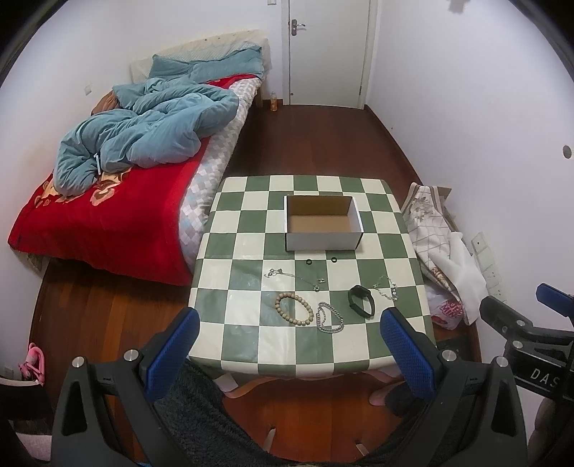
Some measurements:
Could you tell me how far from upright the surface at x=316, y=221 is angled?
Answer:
around 89°
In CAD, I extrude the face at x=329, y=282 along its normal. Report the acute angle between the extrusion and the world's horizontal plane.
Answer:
around 90°
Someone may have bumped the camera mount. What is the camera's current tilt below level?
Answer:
around 53°
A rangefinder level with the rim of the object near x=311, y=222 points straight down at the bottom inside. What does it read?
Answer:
around 7.0 cm
